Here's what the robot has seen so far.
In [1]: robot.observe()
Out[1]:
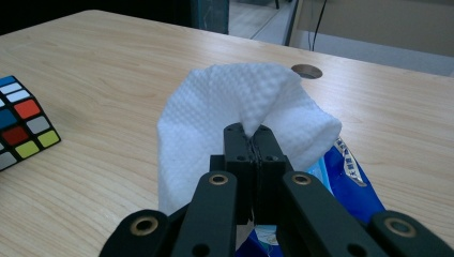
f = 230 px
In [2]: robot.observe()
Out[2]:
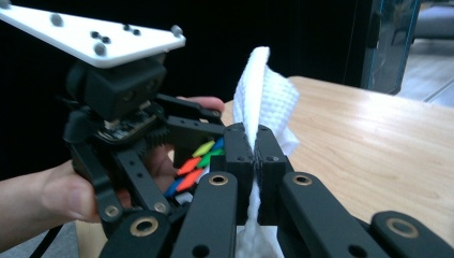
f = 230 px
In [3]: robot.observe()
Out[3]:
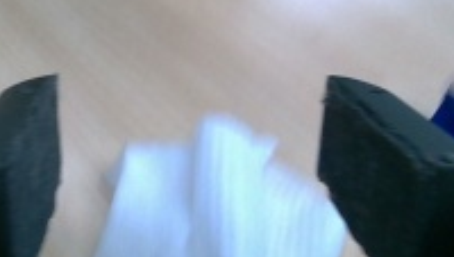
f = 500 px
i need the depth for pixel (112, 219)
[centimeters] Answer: It's about 16.8cm away.
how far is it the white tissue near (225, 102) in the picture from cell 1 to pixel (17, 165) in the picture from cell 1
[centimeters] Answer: About 22.2cm apart.
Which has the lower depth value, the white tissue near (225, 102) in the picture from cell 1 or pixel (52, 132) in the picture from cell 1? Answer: The white tissue near (225, 102) in the picture from cell 1, I think.
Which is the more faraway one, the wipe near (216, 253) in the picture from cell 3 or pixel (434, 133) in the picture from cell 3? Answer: The farther one is the wipe near (216, 253) in the picture from cell 3.
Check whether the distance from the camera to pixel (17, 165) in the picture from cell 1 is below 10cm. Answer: No.
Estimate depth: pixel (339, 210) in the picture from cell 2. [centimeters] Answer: Pixel (339, 210) in the picture from cell 2 sits about 5.7cm away.
